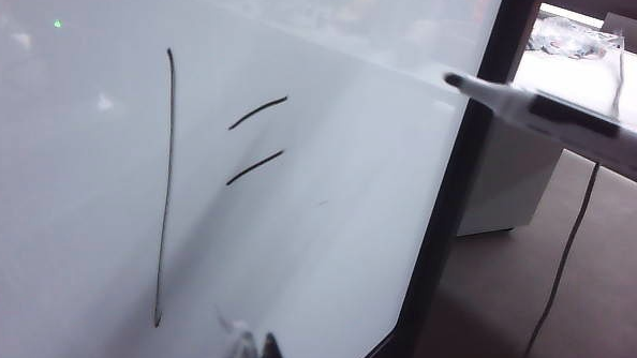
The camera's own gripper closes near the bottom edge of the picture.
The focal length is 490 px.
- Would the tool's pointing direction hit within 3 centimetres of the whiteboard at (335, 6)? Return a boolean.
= false
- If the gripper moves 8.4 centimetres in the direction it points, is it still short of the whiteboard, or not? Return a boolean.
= true
